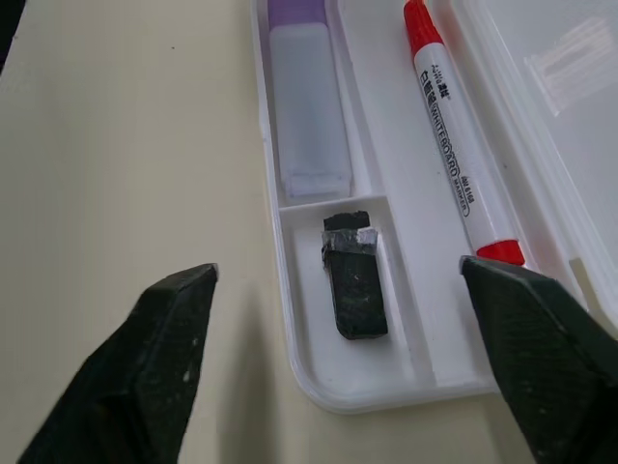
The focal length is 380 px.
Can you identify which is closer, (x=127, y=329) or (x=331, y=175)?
(x=127, y=329)

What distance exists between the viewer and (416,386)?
11.5 cm

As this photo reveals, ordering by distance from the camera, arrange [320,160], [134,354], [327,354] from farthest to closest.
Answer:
[320,160]
[327,354]
[134,354]

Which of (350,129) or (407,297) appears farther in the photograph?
(350,129)

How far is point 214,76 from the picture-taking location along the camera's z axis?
169 mm

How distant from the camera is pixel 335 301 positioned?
0.395ft

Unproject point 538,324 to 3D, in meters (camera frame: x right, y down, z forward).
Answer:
(0.043, 0.017, 0.069)

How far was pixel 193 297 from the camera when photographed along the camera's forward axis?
0.08m

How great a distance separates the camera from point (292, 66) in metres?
0.15

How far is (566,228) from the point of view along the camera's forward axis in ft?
0.39

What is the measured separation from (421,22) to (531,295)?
0.434 ft

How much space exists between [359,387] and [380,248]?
4.6 centimetres

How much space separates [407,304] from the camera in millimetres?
126

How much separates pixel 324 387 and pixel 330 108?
103 mm

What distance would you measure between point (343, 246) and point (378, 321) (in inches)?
1.02

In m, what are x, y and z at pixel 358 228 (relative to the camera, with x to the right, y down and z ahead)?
(0.018, -0.001, 0.128)

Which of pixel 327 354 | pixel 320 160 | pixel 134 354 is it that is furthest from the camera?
pixel 320 160

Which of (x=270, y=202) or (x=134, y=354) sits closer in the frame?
(x=134, y=354)

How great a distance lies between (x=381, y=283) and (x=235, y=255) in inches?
2.04

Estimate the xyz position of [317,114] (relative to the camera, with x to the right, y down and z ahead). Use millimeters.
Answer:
(5, -47, 151)

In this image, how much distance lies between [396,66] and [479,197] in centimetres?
7.0

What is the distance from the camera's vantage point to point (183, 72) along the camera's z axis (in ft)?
0.56

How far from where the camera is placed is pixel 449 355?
0.12 m
